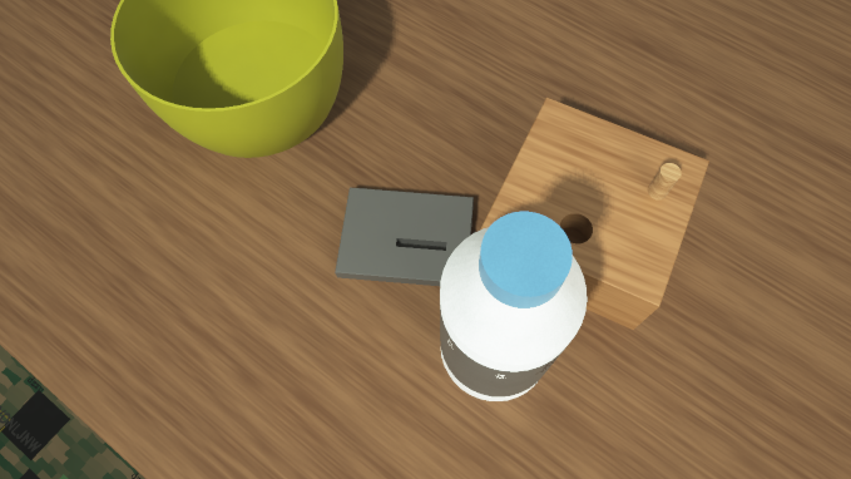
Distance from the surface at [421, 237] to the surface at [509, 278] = 14.2 cm
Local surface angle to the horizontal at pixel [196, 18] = 77°
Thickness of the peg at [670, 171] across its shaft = 1.0 cm
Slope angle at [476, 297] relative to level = 59°
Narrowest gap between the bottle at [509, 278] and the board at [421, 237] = 0.6 cm
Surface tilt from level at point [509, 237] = 0°
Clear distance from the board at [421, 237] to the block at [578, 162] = 0.4 cm
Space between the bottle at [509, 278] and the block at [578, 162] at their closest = 1.1 cm
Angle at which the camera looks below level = 67°
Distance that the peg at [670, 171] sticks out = 2.0 cm
